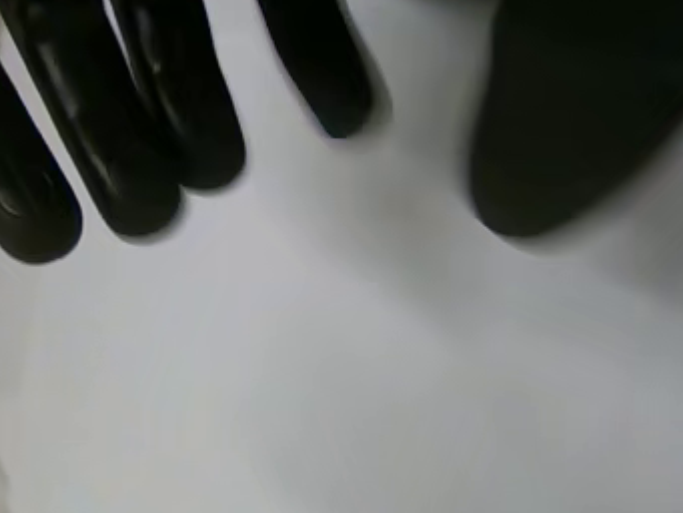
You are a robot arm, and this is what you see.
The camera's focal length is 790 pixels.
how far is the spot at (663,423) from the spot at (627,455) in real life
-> 0.9cm.
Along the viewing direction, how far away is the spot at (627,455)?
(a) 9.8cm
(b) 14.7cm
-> b
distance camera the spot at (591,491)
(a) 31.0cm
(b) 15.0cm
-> b
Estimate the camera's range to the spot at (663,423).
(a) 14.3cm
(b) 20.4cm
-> a
